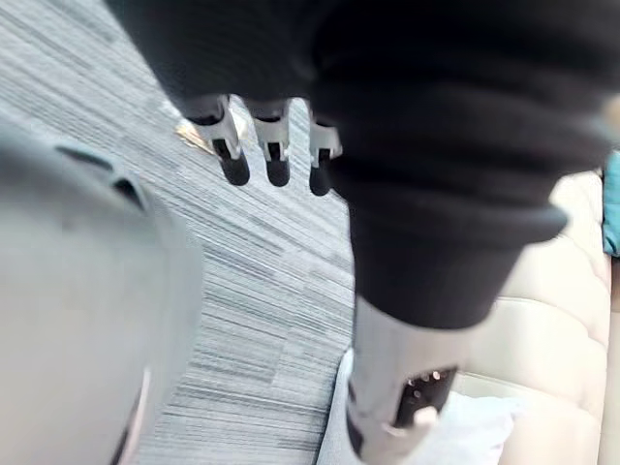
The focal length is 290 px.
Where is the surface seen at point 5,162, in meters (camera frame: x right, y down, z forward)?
(-0.137, -0.035, 0.126)

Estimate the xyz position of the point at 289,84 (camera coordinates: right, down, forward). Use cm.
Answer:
(-0.6, -3.5, 6.5)

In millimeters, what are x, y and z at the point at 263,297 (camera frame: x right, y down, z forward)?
(-108, 111, 581)

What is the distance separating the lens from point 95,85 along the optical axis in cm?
46.3

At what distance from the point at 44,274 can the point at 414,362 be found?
140 millimetres

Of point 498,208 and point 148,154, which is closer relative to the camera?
point 498,208

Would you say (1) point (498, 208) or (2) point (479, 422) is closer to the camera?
(1) point (498, 208)

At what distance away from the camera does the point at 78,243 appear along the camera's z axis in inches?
5.31

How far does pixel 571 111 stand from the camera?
1.71 inches

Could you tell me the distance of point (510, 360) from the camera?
65.2 cm

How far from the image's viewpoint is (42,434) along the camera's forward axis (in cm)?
10.8

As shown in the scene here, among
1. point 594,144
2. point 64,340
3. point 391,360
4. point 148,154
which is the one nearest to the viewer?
point 594,144

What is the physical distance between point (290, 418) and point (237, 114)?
0.618m

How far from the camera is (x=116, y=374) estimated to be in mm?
144

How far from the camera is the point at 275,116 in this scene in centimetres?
12.4

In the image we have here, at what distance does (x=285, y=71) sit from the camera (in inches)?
2.40

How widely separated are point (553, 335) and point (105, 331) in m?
0.794

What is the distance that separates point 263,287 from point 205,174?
0.786 ft

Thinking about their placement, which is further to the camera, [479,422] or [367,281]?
[479,422]

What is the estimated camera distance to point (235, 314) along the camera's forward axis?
1.792 ft

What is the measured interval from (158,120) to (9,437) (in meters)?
0.520

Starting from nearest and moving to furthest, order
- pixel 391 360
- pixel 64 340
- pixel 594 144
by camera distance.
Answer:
pixel 594 144 < pixel 391 360 < pixel 64 340

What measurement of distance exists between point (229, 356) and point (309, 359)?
176mm
